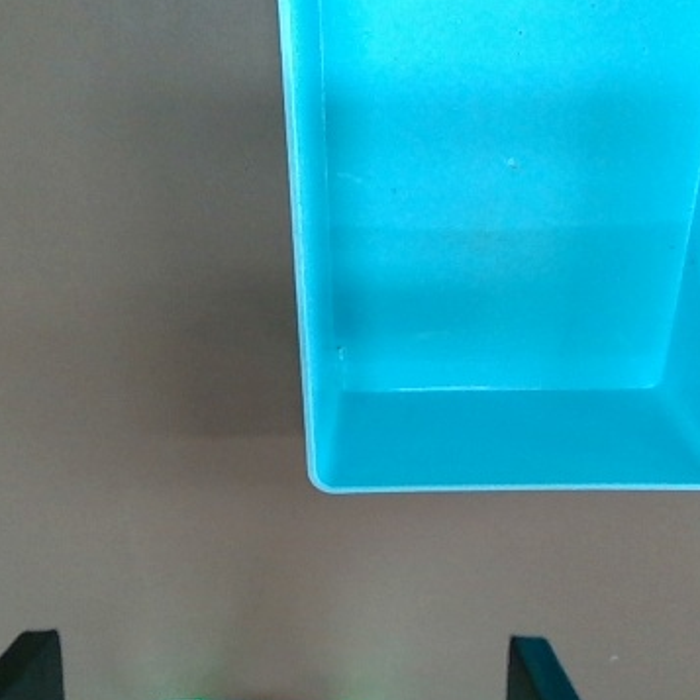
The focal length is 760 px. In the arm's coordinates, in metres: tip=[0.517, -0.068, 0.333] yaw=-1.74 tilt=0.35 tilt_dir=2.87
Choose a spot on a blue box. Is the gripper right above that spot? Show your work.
Blue box: at (561, 110)
Going straight down, the gripper lands at: (336, 233)
Offset right in the image ~ 0.128 m
Offset up in the image ~ 0.072 m
Image right, in the arm's axes = (cos(yaw), sin(yaw)) = (cos(-1.74), sin(-1.74)) = (-0.168, -0.986)
Image up, in the arm's axes = (-sin(yaw), cos(yaw)) = (0.986, -0.168)
Move = offset right * image right + offset up * image up = 0.128 * (-0.168, -0.986) + 0.072 * (0.986, -0.168) = (0.049, -0.138) m
Target = tip + move = (0.517, -0.068) + (0.049, -0.138) = (0.566, -0.206) m
Length of the move = sqrt(0.049**2 + (-0.138)**2) = 0.146 m
Lined up (within 0.02 m)? 0.146 >= 0.02, so no
